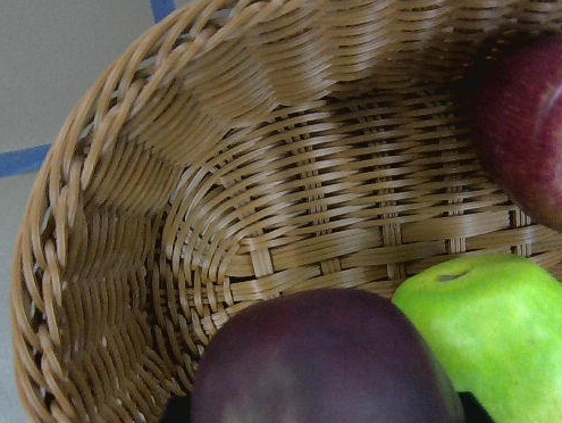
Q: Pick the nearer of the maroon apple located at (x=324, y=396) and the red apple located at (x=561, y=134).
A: The maroon apple
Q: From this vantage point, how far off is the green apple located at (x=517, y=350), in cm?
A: 18.6 cm
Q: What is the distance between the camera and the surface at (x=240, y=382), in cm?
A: 13.3 cm
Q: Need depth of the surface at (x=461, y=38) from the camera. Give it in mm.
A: 222 mm
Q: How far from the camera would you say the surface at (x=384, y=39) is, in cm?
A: 21.2 cm
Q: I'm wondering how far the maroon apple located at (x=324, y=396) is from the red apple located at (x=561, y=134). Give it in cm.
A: 13.4 cm
